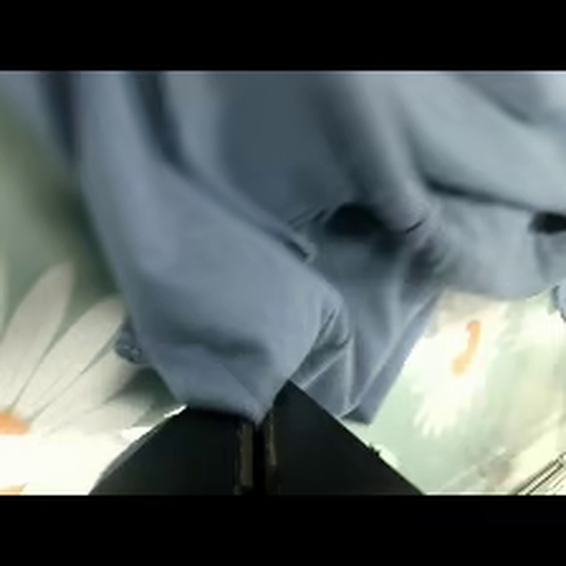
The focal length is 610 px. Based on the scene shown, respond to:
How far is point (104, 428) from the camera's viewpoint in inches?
8.00

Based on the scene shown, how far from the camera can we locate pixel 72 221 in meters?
0.172

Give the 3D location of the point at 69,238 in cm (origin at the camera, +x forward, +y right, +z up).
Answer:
(17.4, -5.6, 1.5)

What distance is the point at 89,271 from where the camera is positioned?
18.2 centimetres

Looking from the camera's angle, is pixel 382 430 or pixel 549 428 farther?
pixel 549 428

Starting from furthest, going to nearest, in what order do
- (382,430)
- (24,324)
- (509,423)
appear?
(509,423), (382,430), (24,324)

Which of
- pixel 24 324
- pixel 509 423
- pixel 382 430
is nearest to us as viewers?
pixel 24 324

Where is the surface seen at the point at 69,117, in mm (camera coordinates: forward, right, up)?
(159, -51, 46)

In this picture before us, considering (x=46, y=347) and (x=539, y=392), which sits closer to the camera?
(x=46, y=347)

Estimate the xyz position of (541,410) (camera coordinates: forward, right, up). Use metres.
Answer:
(0.582, 0.267, -0.113)

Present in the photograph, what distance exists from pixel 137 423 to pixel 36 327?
5.7 cm

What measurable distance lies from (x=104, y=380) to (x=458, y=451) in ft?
1.093

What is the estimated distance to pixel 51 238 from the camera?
0.170 meters

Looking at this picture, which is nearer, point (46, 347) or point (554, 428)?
point (46, 347)

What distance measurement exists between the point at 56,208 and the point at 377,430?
0.239 m

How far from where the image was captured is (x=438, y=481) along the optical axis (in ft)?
1.438

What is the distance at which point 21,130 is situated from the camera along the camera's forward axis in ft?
0.509

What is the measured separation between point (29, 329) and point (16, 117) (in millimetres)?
59

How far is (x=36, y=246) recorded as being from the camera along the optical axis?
0.167 metres

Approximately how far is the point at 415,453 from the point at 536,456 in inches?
11.55

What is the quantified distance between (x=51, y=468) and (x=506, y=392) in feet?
1.316

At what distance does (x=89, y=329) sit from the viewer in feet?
0.617

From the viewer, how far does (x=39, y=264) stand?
0.169 m
